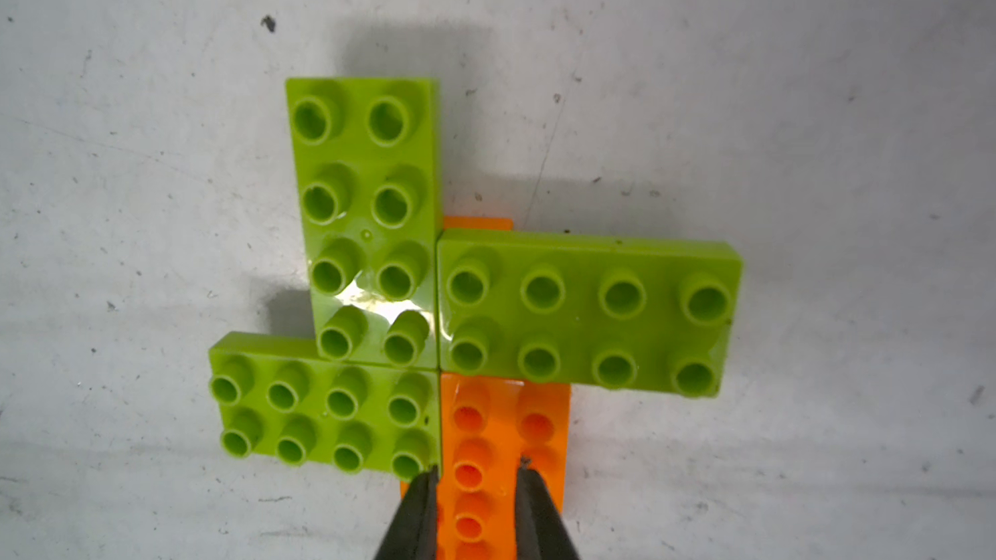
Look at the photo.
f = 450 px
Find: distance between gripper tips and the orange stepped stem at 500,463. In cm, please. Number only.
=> 2.2
